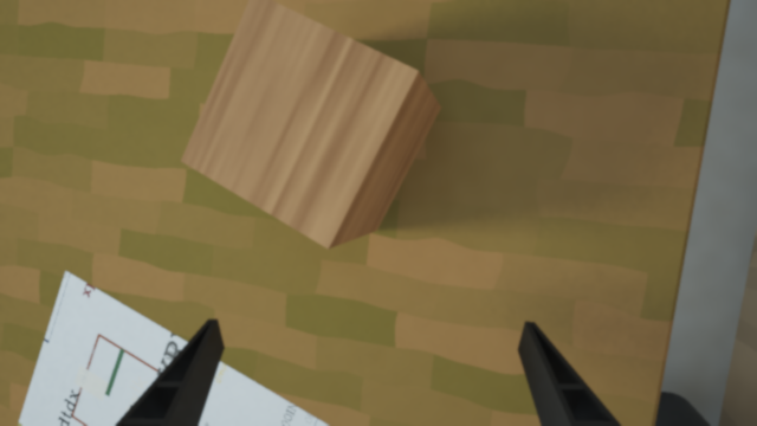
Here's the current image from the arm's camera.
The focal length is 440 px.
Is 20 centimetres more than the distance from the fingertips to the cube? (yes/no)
Yes.

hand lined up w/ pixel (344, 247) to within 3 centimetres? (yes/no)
Yes.

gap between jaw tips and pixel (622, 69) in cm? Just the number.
13.9

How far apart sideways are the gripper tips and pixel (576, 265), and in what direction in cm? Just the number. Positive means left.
-8.3

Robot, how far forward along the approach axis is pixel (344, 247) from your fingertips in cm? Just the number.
5.8

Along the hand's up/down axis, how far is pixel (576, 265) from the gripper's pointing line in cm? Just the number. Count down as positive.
-0.3

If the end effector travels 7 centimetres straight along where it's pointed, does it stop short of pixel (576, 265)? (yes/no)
No.

